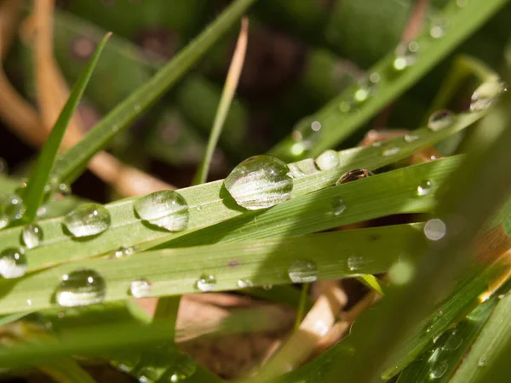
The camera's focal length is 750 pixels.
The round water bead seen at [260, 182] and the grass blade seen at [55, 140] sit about 1.4cm from each other.
